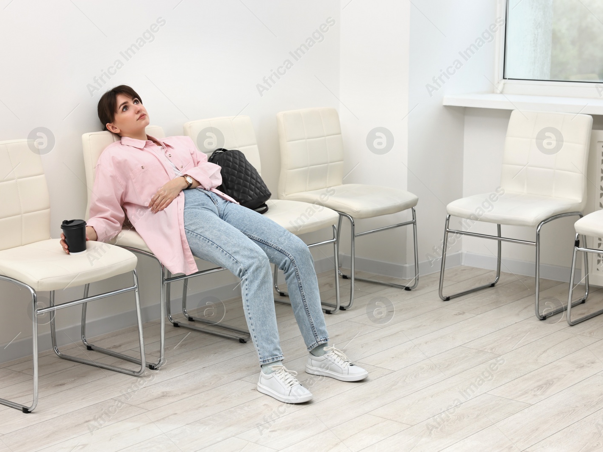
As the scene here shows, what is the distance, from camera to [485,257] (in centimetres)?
387

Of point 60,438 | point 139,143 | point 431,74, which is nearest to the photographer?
point 60,438

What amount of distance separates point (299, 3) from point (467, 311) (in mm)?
1675

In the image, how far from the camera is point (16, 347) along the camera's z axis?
2.71m

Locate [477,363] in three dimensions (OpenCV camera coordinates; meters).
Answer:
(0.63, 0.49, 2.60)

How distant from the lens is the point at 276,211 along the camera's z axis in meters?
2.99

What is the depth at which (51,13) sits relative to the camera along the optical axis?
2655 mm

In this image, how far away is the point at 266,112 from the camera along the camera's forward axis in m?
3.48

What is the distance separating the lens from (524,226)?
129 inches

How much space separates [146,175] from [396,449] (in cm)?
130

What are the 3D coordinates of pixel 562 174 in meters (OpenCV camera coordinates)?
(1.16, -0.23, 3.24)

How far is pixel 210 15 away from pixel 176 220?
42.7 inches

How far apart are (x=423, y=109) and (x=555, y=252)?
0.96 meters

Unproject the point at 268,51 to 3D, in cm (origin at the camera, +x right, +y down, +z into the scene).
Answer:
(-16, -82, 344)

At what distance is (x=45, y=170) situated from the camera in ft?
8.90

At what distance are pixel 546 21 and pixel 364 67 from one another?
96 cm

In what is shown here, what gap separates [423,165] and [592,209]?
2.71 feet

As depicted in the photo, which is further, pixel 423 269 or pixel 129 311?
pixel 423 269

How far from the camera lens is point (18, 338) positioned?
2.72 meters

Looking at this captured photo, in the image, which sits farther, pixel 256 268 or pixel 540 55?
pixel 540 55

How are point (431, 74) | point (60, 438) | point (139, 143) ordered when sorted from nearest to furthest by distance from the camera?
point (60, 438), point (139, 143), point (431, 74)

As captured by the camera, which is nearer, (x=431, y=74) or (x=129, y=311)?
(x=129, y=311)

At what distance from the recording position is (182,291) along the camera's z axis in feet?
10.6
